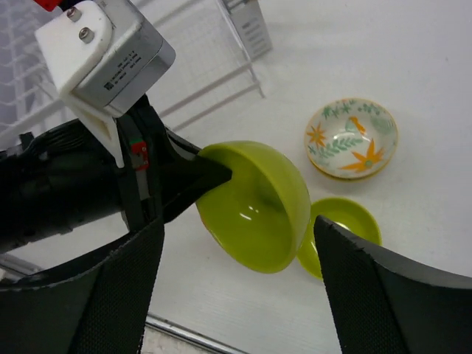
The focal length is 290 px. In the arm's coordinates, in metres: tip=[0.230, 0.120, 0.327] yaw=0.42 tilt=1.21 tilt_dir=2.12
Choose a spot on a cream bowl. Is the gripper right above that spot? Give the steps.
Cream bowl: at (352, 137)
Going straight down, the gripper lands at: (283, 240)
Error right in the image ≈ 0.077 m
Error up in the image ≈ 0.167 m
Image right, in the arm's axes = (cos(yaw), sin(yaw)) = (cos(0.42), sin(0.42)) = (0.913, 0.408)
Image up, in the arm's axes = (-sin(yaw), cos(yaw)) = (-0.408, 0.913)
Move = error right × image right + error up × image up = 0.077 × (0.913, 0.408) + 0.167 × (-0.408, 0.913) = (0.002, 0.184) m
Target = tip + move = (0.230, 0.120) + (0.002, 0.184) = (0.232, 0.304) m
Length of the move = √(0.002² + 0.184²) = 0.184 m
Lined up (within 0.02 m)? 0.184 ≥ 0.02, so no
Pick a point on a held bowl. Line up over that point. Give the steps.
Held bowl: at (254, 207)
Going straight down, the gripper lands at: (283, 240)
Error right in the image ≈ -0.027 m
Error up in the image ≈ 0.033 m
Image right, in the arm's axes = (cos(yaw), sin(yaw)) = (cos(0.42), sin(0.42)) = (0.913, 0.408)
Image up, in the arm's axes = (-sin(yaw), cos(yaw)) = (-0.408, 0.913)
Move = error right × image right + error up × image up = -0.027 × (0.913, 0.408) + 0.033 × (-0.408, 0.913) = (-0.038, 0.019) m
Target = tip + move = (0.230, 0.120) + (-0.038, 0.019) = (0.192, 0.139) m
Length of the move = √((-0.038)² + 0.019²) = 0.042 m
Lined up already (within 0.02 m)? 0.042 ≥ 0.02, so no
